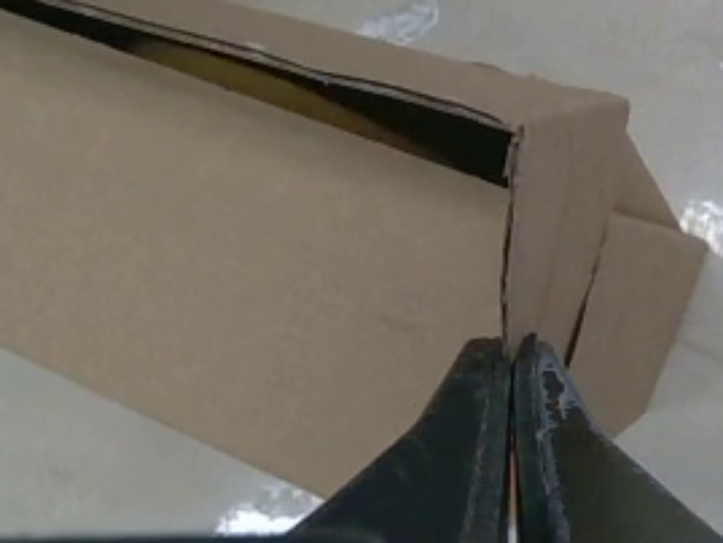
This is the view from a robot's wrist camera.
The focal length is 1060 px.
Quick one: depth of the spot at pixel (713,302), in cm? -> 32.9 cm from the camera.
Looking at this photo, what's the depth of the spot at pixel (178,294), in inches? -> Maybe 7.8 in.
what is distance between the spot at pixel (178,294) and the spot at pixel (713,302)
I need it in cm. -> Approximately 19.6 cm.
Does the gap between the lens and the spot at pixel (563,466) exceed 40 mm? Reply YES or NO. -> YES
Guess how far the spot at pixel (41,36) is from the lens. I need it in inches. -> About 8.7 in.
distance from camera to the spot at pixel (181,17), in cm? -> Around 21.4 cm.
